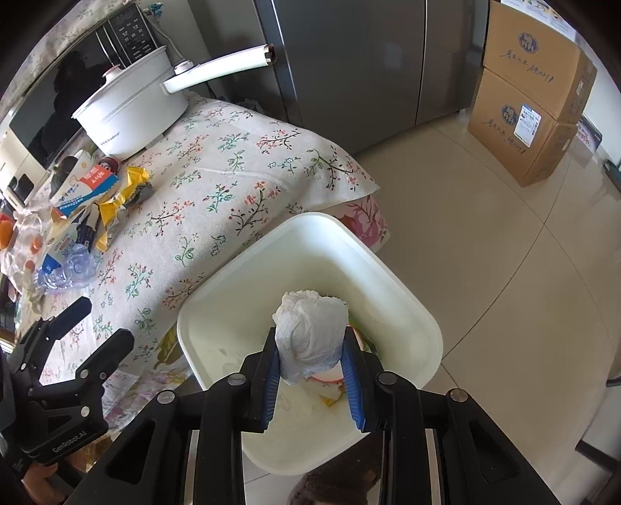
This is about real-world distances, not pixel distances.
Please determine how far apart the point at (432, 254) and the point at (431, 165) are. About 12.2 inches, straight-line.
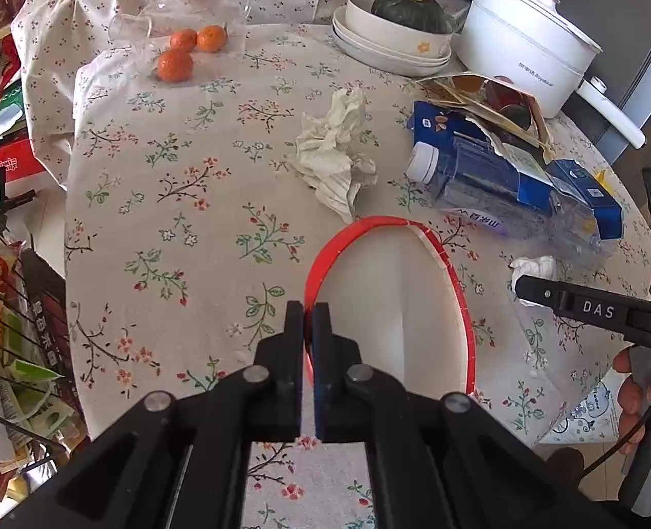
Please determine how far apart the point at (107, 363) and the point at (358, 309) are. About 6.0 inches, straight-line.
